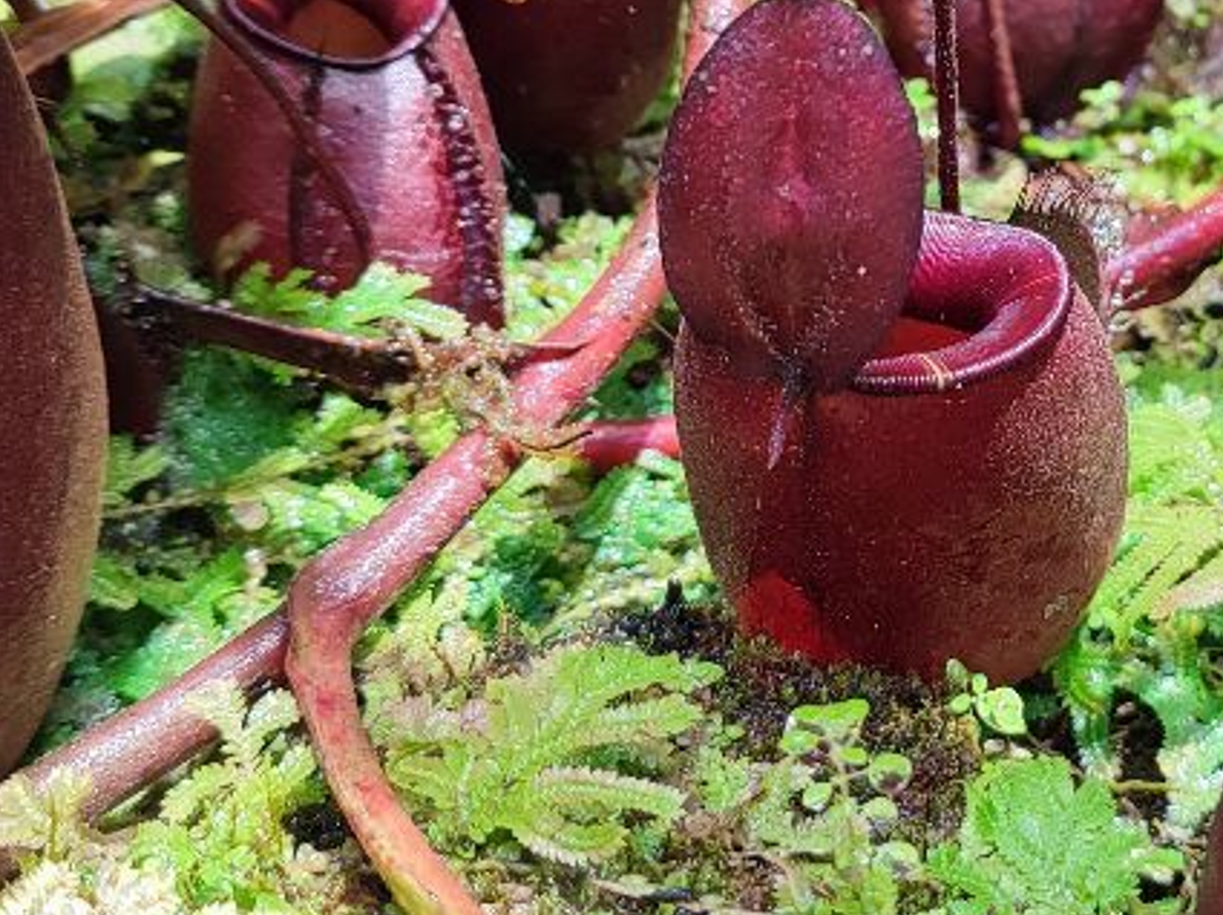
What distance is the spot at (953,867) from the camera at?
11.4 inches.
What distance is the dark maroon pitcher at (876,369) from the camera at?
10.8 inches.
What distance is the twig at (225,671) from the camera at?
12.0 inches.
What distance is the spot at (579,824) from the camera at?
11.3 inches.
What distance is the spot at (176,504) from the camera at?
13.4 inches.
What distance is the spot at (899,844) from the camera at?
11.5 inches.
